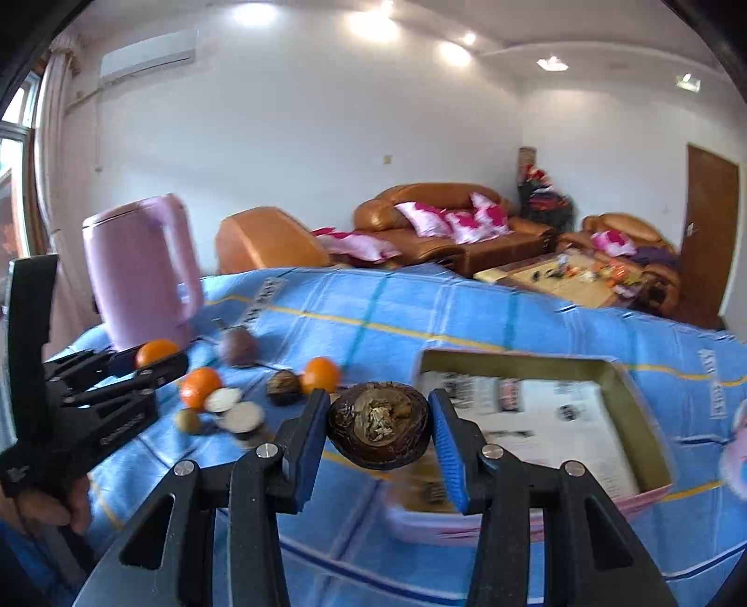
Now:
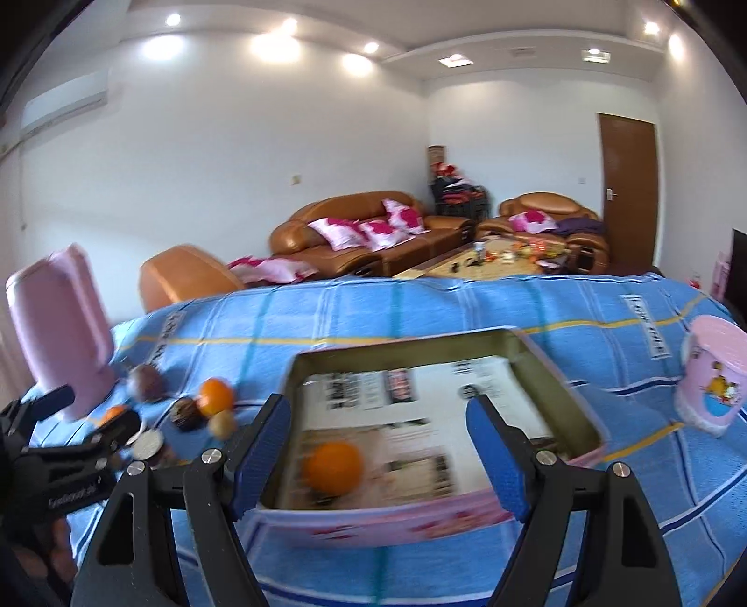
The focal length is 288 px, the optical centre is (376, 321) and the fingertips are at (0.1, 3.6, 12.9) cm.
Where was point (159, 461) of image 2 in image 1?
[252, 437]
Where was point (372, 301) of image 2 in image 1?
[489, 308]
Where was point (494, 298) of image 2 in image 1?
[597, 328]
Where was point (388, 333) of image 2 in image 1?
[502, 342]
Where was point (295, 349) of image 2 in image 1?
[409, 341]
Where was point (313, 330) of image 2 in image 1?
[428, 324]
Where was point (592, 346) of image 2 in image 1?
[667, 393]
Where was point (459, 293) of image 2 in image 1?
[567, 316]
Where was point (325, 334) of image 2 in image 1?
[440, 330]
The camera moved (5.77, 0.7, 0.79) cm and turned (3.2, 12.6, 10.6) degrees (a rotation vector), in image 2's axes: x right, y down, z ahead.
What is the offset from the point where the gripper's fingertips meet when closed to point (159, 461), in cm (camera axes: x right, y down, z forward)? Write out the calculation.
Same point in image 1: (252, 437)
Lens distortion: too large to triangulate
Estimated depth ≈ 15.6 cm
Right of the camera ≈ -17.0 cm
Down from the camera ≈ 11.0 cm
Offset = (right, down, depth) - fingertips = (-17.0, 11.0, 15.6) - (0.1, 3.6, 12.9) = (-17.1, 7.4, 2.7) cm
Between the fingers? no
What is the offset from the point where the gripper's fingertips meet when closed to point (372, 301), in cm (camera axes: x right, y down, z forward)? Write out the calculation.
Same point in image 1: (489, 308)
Lens distortion: too large to triangulate
Estimated depth ≈ 31.0 cm
Right of the camera = (x - centre x) · depth / focal length = (372 - 376) · 31.0 / 288 = -0.4 cm
Down from the camera = (y - centre y) · depth / focal length = (301 - 321) · 31.0 / 288 = -2.2 cm
Offset = (right, down, depth) - fingertips = (-0.4, -2.2, 31.0) - (0.1, 3.6, 12.9) = (-0.5, -5.8, 18.1) cm
Between the fingers? no
